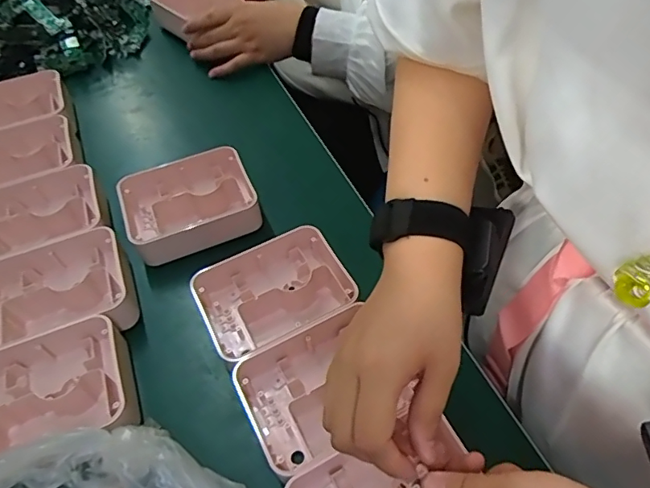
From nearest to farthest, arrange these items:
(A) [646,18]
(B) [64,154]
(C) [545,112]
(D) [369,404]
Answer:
(A) [646,18], (C) [545,112], (D) [369,404], (B) [64,154]

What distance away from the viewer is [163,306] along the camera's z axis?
48.8 cm

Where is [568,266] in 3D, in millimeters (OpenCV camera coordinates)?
(143, 13, 288)

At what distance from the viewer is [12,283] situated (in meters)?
0.483

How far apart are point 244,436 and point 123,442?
9.4 centimetres

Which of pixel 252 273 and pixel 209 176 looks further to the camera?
pixel 209 176

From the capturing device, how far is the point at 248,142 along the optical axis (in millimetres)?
702

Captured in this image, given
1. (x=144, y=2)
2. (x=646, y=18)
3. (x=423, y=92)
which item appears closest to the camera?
(x=646, y=18)

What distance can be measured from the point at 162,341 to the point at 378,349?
268 mm

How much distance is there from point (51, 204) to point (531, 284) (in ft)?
1.624

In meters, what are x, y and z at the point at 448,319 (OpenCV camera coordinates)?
(0.068, 0.042, 0.274)

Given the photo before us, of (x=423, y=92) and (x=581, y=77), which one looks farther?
(x=423, y=92)

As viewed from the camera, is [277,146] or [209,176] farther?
[277,146]

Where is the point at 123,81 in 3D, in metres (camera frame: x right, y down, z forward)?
(-0.275, -0.222, 0.705)

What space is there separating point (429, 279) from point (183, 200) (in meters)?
0.319

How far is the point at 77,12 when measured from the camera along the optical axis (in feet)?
2.365

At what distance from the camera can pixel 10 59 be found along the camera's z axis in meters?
0.684

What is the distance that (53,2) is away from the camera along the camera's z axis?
71.5cm

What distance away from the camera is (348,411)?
0.263 meters

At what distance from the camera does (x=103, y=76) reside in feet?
2.332

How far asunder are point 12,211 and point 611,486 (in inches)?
22.76

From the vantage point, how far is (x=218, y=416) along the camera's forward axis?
41.6cm

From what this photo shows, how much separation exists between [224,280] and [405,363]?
10.10 inches
